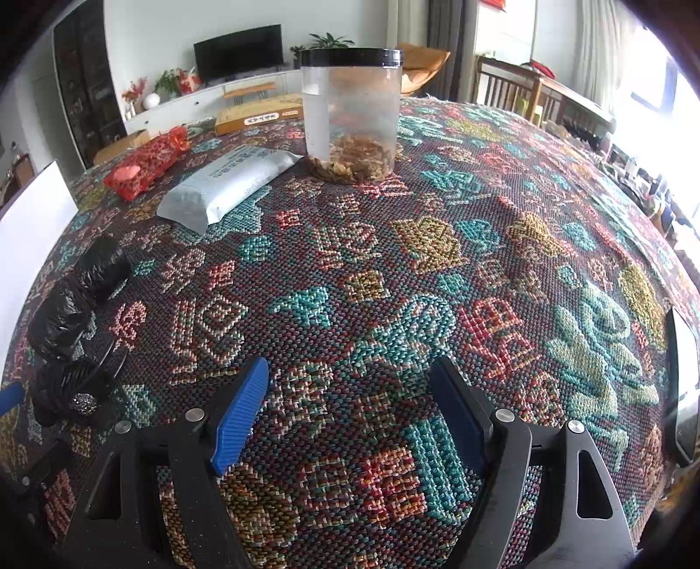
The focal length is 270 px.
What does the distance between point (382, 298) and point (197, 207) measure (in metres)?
0.152

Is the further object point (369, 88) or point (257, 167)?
point (257, 167)

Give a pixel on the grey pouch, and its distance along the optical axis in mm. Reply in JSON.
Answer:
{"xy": [228, 184], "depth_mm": 188}

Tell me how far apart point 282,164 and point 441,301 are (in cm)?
18.3

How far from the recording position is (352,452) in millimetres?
96

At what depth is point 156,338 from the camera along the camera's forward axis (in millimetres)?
128

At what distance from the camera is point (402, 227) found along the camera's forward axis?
18.0 centimetres

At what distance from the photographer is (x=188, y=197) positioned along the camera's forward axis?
18.1 cm

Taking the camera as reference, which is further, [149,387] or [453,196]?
[453,196]

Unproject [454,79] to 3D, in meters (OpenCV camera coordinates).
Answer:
(0.980, -1.901, 1.749)

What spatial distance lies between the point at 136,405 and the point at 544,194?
0.396 metres

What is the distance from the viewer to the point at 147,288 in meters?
0.151

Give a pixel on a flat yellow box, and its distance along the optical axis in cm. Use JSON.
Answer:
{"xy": [263, 116], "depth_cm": 34.1}

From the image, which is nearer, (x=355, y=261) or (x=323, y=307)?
(x=323, y=307)

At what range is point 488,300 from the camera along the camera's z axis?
142 millimetres

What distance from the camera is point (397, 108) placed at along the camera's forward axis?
0.609 ft

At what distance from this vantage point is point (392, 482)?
8.8cm

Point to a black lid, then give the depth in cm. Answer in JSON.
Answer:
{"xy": [352, 57], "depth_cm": 13.6}

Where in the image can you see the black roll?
[79,298]

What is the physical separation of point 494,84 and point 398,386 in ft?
8.294

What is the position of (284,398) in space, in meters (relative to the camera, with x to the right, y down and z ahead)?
(-0.027, 0.048, 0.111)
